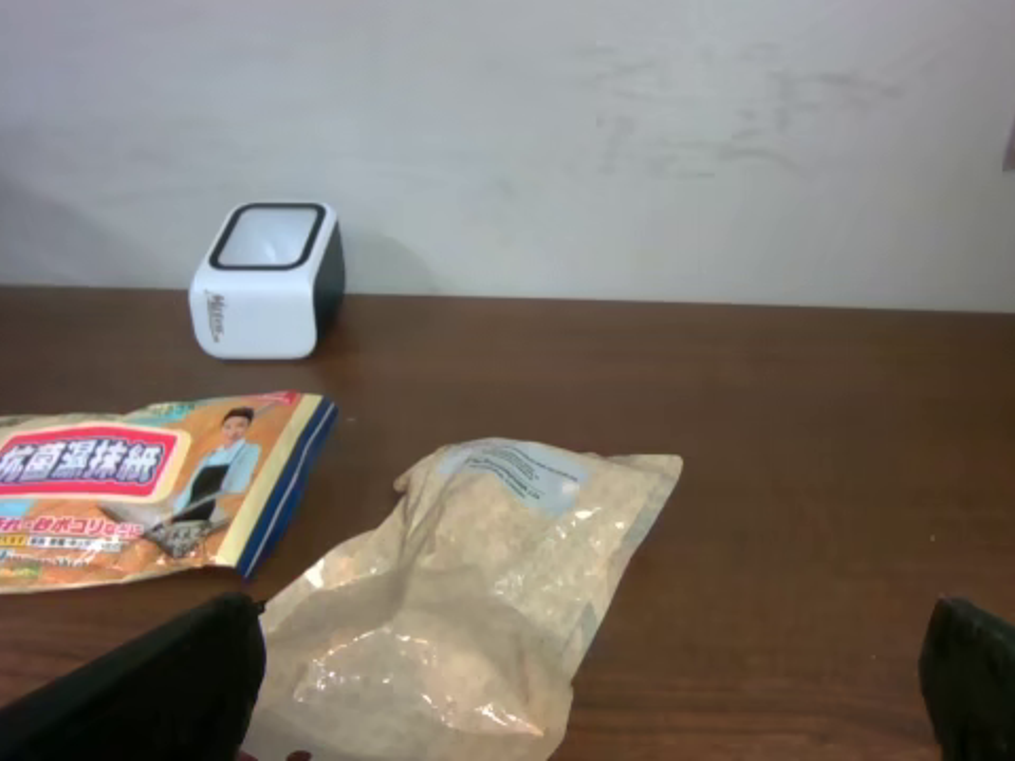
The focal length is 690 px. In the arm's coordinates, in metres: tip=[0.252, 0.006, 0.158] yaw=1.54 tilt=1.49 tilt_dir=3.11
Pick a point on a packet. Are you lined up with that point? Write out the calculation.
Packet: pixel (72, 499)
Spot straight below the gripper: below the image
Offset right in the image ≈ -0.249 m
Offset up in the image ≈ 0.188 m
Image right, in the arm's axes = (cos(yaw), sin(yaw)) = (cos(1.54), sin(1.54)) = (0.031, 1.000)
Image up, in the arm's axes = (-sin(yaw), cos(yaw)) = (-1.000, 0.031)
Move = offset right × image right + offset up × image up = -0.249 × (0.031, 1.000) + 0.188 × (-1.000, 0.031) = (-0.196, -0.243) m
New position = tip + move = (0.252, 0.006) + (-0.196, -0.243) = (0.056, -0.237) m
Distance to move = √((-0.196)² + (-0.243)²) = 0.312 m
Lined up (within 0.02 m)? 0.312 ≥ 0.02, so no
